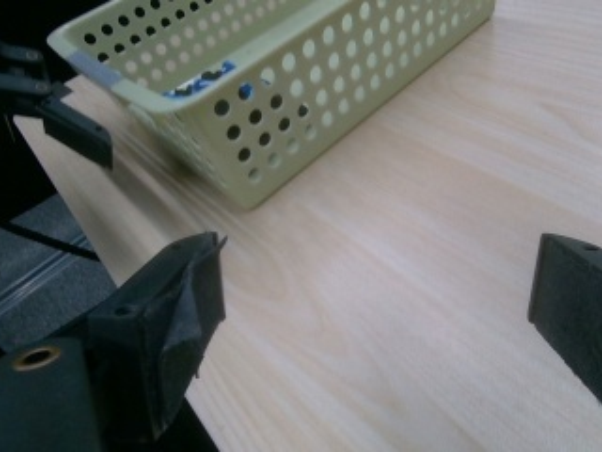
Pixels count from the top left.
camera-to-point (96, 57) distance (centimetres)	33.7
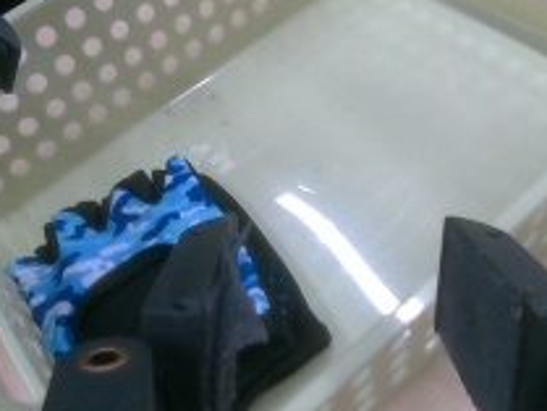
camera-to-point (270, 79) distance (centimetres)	30.7
